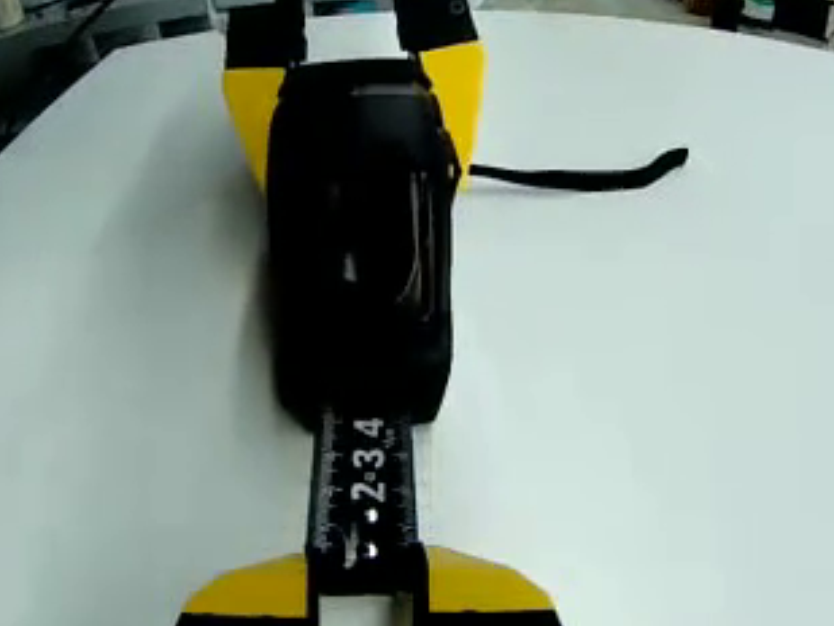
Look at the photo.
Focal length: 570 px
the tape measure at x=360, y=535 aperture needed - 24 mm
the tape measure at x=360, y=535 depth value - 119 mm
